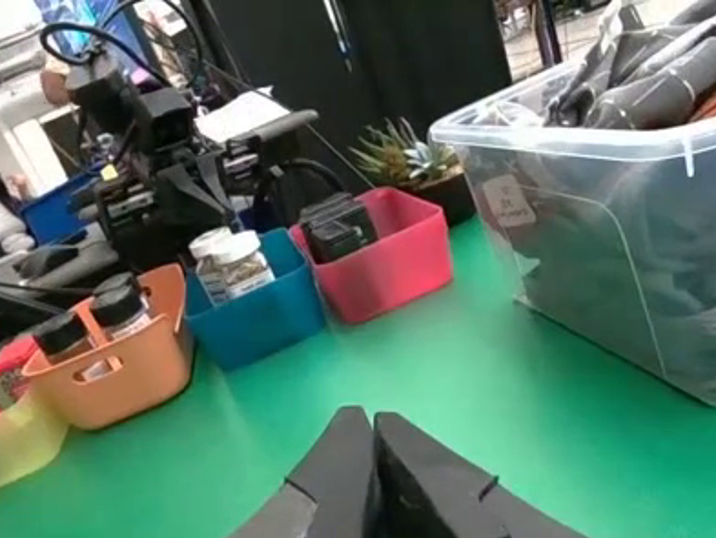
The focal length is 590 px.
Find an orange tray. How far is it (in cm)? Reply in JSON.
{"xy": [148, 356], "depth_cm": 54.3}
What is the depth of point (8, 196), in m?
3.476
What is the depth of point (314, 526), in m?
0.064
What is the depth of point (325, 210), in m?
0.605
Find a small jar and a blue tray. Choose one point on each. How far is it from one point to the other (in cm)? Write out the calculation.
Small jar: at (241, 261), depth ≈ 54.1 cm
Blue tray: at (261, 321), depth ≈ 55.5 cm
Offset across the image ≈ 5.7 cm
Depth offset = 55.5 − 54.1 = 1.4 cm
Distance = √(offset across the image² + depth offset²) = √(5.7² + 1.4²) = 5.9 cm
